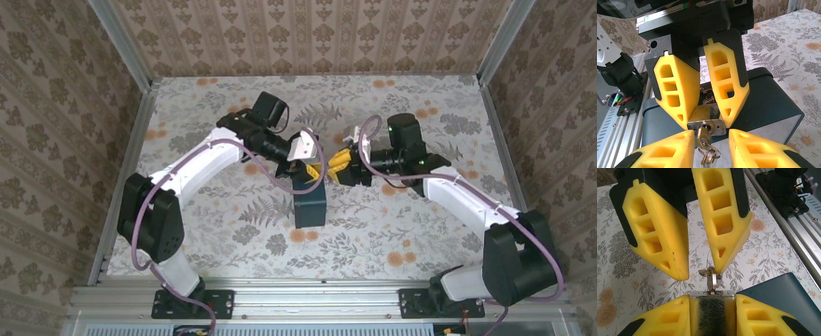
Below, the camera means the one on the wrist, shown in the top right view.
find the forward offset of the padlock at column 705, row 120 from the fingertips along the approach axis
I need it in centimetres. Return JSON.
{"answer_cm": 1.1}
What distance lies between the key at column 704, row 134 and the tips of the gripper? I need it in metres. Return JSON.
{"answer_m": 0.007}
